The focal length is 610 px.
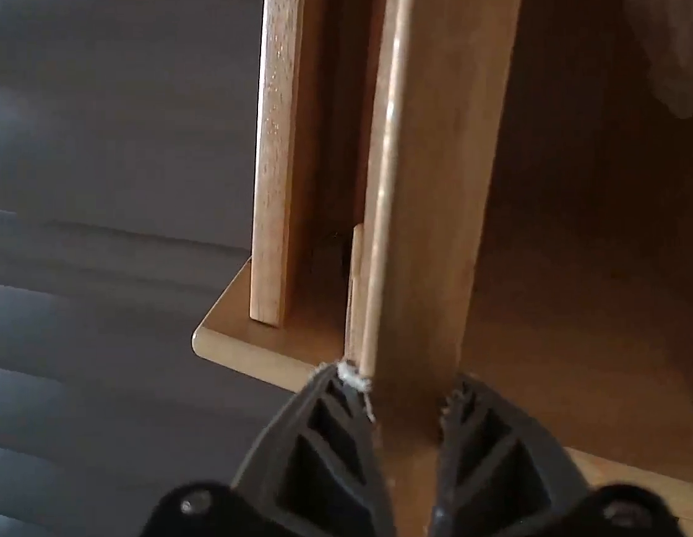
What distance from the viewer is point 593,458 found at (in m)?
0.178

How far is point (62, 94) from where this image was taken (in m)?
1.036

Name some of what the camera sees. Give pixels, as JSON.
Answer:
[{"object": "door", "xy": [463, 33]}]

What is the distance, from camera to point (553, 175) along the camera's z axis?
18.36 inches

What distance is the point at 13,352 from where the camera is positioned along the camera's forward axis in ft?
3.979

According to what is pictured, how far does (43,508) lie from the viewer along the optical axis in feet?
4.439

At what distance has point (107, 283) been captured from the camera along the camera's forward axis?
1132mm

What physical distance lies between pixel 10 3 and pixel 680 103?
1.102m

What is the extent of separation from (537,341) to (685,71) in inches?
5.84

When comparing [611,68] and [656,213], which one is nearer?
[656,213]

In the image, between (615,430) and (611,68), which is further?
(611,68)

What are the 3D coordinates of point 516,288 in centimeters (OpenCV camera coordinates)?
(8.5, 1.1, 29.7)

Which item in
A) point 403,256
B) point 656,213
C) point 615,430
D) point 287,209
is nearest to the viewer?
point 403,256

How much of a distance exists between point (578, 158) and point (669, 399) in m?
0.293

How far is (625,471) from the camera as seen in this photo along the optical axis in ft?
0.568

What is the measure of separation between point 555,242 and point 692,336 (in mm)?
131

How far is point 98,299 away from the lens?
1.145 metres

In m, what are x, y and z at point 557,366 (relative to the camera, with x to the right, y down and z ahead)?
(0.080, 0.039, 0.226)
